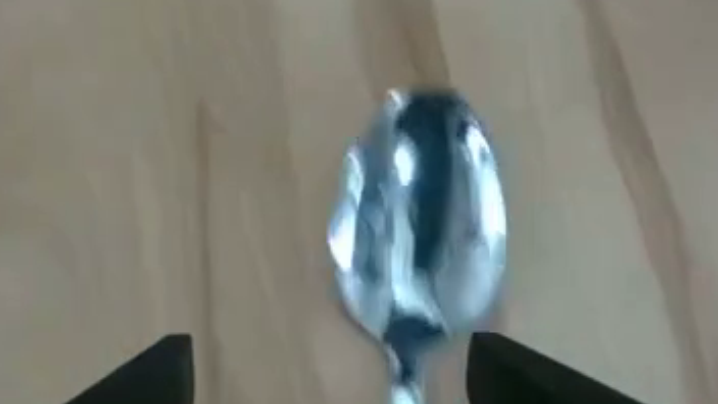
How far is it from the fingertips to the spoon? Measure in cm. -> 5.3 cm.
